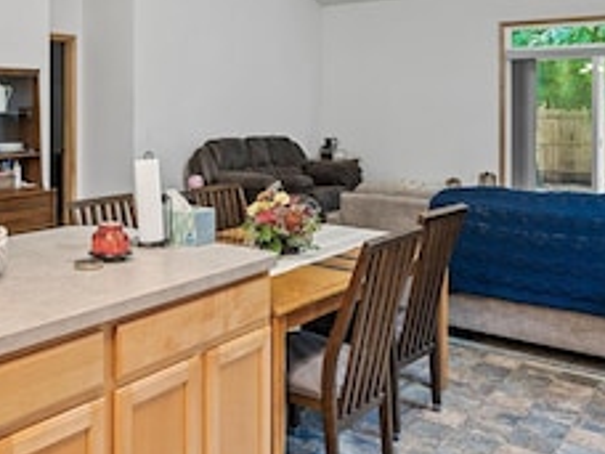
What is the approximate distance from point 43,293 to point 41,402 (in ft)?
0.93

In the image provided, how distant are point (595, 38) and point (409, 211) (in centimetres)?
453

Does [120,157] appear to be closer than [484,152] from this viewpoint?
Yes

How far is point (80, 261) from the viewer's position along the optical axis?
220 centimetres

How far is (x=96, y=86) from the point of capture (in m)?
6.51

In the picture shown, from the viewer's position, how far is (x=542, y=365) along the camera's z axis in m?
4.40

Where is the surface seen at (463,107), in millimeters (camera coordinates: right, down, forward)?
(1626, -1303, 8591)

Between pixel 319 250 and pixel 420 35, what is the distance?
19.3ft

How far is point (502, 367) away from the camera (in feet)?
14.2

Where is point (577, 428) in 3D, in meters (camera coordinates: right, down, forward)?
(1.08, 0.80, 3.64)

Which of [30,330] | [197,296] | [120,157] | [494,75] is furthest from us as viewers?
[494,75]

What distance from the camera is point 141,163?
2.31 meters

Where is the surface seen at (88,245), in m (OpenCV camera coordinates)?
(-0.70, 0.06, 2.46)

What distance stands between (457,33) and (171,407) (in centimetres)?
716

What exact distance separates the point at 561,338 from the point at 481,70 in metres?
4.67

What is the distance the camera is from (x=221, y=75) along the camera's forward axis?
7.37 meters

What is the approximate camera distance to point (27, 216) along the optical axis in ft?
16.0

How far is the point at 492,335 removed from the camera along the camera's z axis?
4.67 metres

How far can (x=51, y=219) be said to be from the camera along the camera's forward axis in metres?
5.04

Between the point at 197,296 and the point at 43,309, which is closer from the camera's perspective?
the point at 43,309

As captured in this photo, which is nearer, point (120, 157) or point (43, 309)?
point (43, 309)

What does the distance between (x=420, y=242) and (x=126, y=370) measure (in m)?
1.60

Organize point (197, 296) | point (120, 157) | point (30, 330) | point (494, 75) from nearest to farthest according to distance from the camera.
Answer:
point (30, 330), point (197, 296), point (120, 157), point (494, 75)
